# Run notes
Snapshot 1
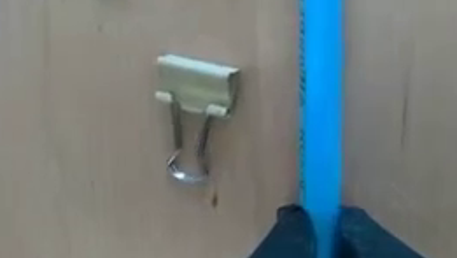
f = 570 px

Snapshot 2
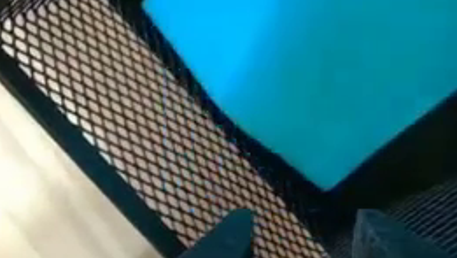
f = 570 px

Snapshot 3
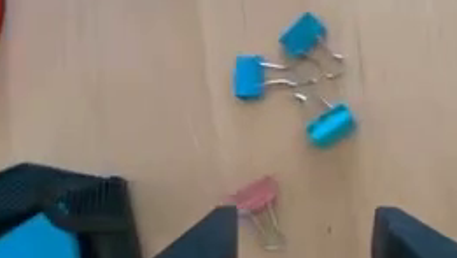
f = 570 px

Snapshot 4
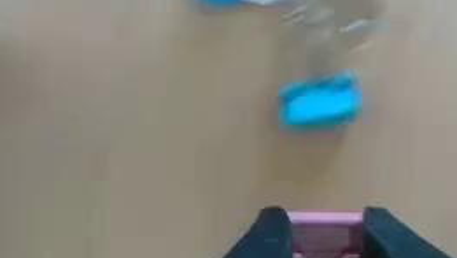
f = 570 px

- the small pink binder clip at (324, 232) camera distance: 10 centimeters
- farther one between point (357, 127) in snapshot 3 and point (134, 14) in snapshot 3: point (134, 14) in snapshot 3
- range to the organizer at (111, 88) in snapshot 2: 14 centimeters
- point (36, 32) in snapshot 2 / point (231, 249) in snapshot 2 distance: 8 centimeters
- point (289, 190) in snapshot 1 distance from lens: 9 centimeters
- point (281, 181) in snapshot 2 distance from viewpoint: 16 centimeters
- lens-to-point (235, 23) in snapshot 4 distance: 12 centimeters
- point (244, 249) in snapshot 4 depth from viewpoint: 8 centimeters
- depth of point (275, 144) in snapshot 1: 9 centimeters
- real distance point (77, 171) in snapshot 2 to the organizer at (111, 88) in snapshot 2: 8 centimeters
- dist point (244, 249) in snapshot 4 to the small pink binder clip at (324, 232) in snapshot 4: 2 centimeters
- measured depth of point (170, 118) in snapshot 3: 22 centimeters
